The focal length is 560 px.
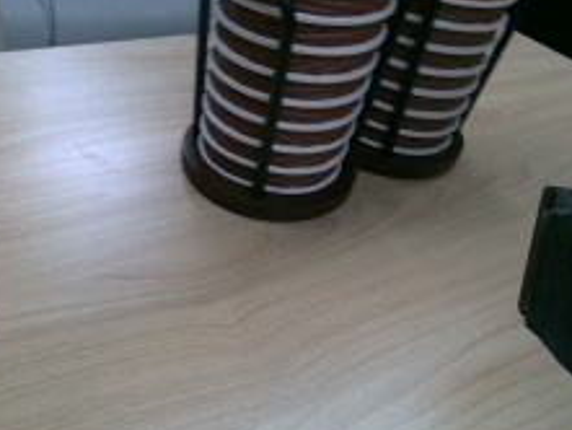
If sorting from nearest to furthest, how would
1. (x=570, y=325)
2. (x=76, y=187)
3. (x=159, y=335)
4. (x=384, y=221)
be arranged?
(x=570, y=325) < (x=159, y=335) < (x=76, y=187) < (x=384, y=221)

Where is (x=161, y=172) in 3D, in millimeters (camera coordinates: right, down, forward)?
(-74, -25, 327)

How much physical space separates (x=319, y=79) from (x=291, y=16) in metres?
0.039

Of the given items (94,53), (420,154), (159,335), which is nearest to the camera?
(159,335)

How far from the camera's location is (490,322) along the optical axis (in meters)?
0.291

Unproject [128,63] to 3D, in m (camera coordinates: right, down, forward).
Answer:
(-0.124, -0.119, 0.422)

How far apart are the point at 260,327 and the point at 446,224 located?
5.68 inches

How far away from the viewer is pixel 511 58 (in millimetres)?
578

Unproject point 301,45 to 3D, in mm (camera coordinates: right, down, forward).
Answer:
(6, -76, 254)

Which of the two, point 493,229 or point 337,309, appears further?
point 493,229

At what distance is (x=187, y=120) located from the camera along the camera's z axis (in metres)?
0.375

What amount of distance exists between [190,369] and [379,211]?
159 mm

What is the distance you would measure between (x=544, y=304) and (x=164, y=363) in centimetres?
17.0

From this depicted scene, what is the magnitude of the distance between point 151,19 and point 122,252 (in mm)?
2090

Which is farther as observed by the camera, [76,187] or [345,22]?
[76,187]

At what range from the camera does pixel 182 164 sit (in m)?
0.332

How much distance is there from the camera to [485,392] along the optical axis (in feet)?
0.846

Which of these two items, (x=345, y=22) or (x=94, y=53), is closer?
(x=345, y=22)

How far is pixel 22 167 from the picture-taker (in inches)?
11.97

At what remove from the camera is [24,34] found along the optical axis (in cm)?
155.0

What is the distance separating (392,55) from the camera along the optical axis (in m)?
0.333

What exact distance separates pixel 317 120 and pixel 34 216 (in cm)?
15.4

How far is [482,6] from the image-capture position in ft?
1.037
